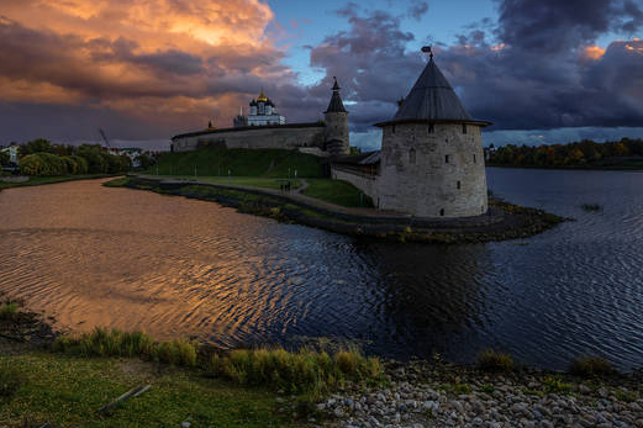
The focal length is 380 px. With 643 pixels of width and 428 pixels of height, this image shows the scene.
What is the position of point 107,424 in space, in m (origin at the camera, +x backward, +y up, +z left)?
(-6.79, -3.54, 3.62)

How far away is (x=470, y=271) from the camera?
18.6 m

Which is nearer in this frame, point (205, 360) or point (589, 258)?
point (205, 360)

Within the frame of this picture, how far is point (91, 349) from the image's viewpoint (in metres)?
10.5

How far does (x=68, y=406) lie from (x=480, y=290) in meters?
14.5

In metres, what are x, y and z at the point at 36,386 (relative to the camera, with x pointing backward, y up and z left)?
(-7.98, -3.42, 5.71)

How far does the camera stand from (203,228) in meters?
29.7

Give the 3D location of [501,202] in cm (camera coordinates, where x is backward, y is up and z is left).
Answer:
(-3976, 133, -1913)

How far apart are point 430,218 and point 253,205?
18489mm

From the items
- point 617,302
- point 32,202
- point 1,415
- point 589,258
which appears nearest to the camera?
point 1,415

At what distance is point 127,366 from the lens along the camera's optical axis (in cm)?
976

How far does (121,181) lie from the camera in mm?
69001

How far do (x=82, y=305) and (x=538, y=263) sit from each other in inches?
834

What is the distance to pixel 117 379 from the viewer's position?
29.2 feet

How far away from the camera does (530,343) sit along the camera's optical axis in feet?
38.7

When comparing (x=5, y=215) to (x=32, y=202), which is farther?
(x=32, y=202)

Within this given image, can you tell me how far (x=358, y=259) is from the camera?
21031 millimetres

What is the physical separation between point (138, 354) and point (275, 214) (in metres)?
23.9

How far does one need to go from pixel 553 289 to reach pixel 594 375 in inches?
283

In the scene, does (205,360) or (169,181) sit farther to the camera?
(169,181)

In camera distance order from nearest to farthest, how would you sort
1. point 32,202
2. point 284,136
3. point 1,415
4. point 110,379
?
point 1,415
point 110,379
point 32,202
point 284,136

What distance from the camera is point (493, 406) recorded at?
8.28 m

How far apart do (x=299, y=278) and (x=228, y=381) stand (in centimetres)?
886
